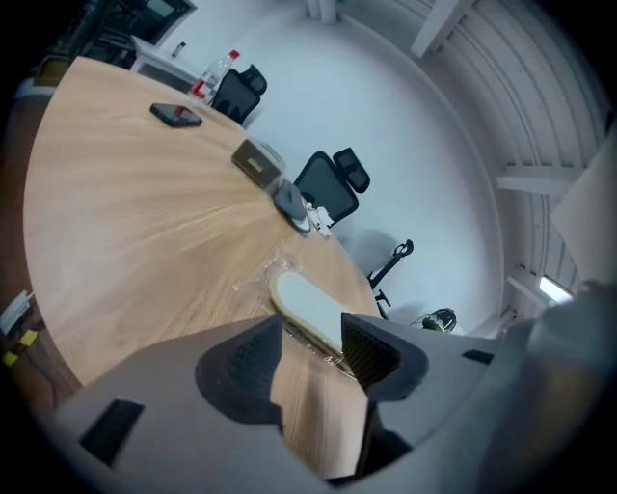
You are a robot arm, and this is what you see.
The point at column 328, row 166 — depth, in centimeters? approximately 91.5 cm
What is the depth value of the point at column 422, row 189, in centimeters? approximately 128.6 cm
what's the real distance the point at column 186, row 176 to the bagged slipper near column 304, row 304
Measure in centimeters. approximately 24.2 cm
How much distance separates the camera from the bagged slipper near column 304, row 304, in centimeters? approximately 19.4 cm
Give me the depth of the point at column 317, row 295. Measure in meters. approximately 0.236 m
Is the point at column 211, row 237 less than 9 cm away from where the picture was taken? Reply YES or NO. NO
